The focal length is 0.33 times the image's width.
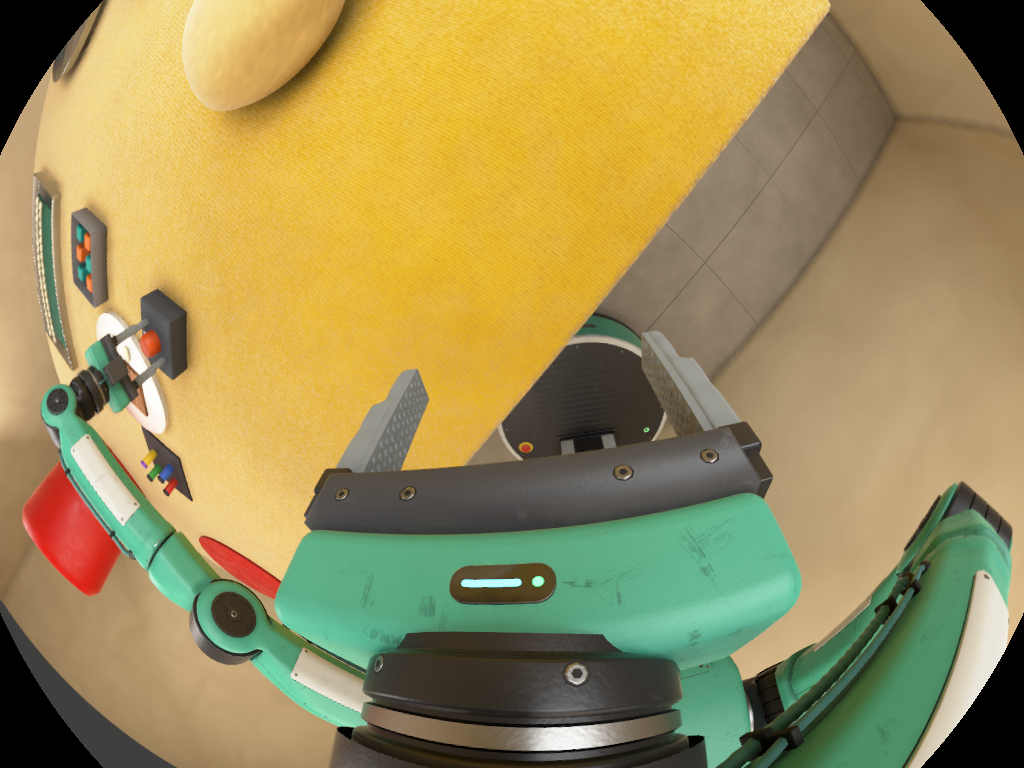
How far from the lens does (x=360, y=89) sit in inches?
8.81

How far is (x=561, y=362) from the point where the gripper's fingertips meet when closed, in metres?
0.809

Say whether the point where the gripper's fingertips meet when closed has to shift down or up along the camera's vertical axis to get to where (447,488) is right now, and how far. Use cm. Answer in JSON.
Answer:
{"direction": "down", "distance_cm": 3.3}

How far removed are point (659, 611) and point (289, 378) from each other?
510 mm

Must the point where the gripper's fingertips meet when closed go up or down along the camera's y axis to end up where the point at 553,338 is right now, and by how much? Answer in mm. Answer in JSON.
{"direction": "up", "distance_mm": 42}

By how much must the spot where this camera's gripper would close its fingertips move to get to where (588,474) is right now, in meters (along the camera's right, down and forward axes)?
(0.008, 0.028, -0.093)

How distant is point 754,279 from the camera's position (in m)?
1.024

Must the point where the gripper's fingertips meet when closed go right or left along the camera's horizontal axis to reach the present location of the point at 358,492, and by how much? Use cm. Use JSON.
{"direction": "left", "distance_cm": 4.9}

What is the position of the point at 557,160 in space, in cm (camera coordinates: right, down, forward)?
(4.3, -21.0, 26.8)

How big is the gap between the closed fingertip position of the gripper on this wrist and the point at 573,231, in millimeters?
206

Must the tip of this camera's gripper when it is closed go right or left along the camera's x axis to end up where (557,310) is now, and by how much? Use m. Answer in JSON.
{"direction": "right", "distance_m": 0.040}

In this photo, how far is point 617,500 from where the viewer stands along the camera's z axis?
63mm

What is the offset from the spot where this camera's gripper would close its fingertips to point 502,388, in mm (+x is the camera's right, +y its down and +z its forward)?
(-20, 14, 243)

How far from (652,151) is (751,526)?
338mm

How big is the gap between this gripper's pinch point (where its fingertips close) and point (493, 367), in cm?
23.0

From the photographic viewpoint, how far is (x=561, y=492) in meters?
0.068

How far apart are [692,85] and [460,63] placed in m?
0.228

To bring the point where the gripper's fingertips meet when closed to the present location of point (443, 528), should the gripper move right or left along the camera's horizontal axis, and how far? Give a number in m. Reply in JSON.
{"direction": "left", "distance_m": 0.023}

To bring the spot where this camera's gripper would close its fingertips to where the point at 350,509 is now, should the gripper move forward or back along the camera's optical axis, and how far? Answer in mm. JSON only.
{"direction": "back", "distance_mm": 90}

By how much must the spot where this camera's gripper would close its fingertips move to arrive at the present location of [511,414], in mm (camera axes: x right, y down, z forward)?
(-10, 105, 905)
